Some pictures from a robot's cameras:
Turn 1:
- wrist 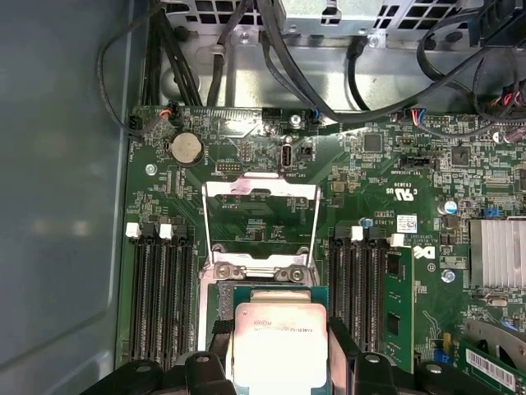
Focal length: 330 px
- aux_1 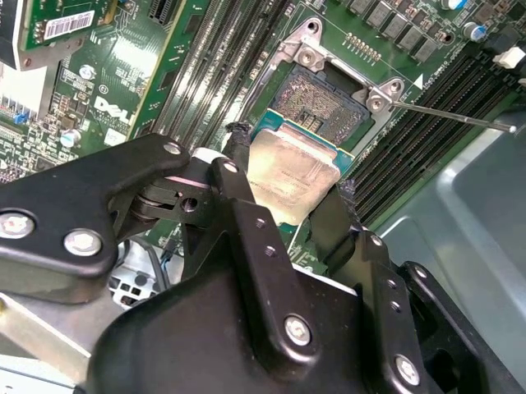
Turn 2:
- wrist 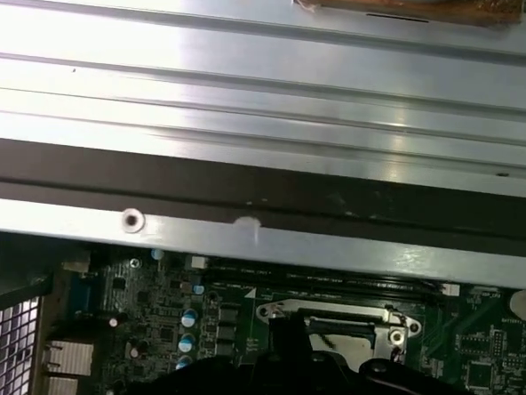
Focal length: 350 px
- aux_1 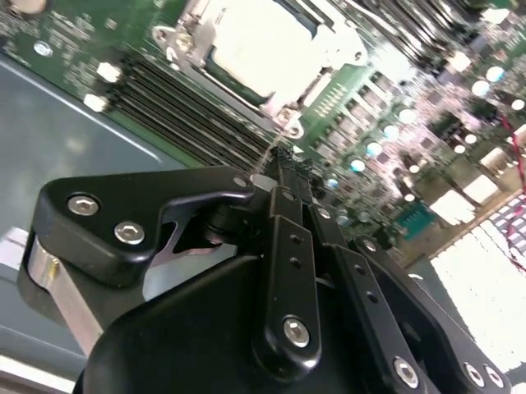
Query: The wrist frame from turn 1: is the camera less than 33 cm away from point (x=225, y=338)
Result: yes
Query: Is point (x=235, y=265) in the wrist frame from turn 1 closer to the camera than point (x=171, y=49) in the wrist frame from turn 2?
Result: yes
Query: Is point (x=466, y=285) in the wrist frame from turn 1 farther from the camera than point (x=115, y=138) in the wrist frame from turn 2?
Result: no
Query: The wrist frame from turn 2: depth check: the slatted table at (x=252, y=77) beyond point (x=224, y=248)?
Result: yes
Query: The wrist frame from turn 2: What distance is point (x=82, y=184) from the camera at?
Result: 6.9 cm
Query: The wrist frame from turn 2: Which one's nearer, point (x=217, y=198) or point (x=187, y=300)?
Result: point (x=217, y=198)
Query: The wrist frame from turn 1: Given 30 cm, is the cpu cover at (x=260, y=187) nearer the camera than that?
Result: yes
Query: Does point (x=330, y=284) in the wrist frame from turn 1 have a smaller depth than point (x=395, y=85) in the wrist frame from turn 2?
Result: yes
